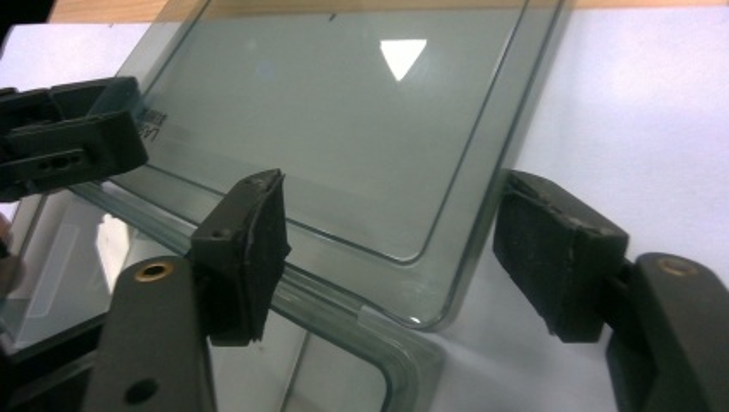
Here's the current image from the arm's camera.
1. closer to camera: the spot at pixel x=396, y=151 or the spot at pixel x=666, y=177?
The spot at pixel x=666, y=177, it seems.
2. What is the distance between the spot at pixel x=451, y=59 and the spot at pixel x=482, y=246, measured point to point?
My estimate is 6.4 cm.
3. Which is nearer to the camera, would you say: the spot at pixel x=451, y=59 or the spot at pixel x=614, y=215?
Looks like the spot at pixel x=614, y=215.
4. Between the spot at pixel x=482, y=246 and the spot at pixel x=650, y=272, what's closest to the camera?
The spot at pixel x=650, y=272 sits closer.
5. Find the distance between the spot at pixel x=162, y=151 and the camera.
About 19.6 cm from the camera.
6. In the actual world, the spot at pixel x=614, y=215 is how far from the spot at pixel x=650, y=272?
Estimated: 3.9 cm.
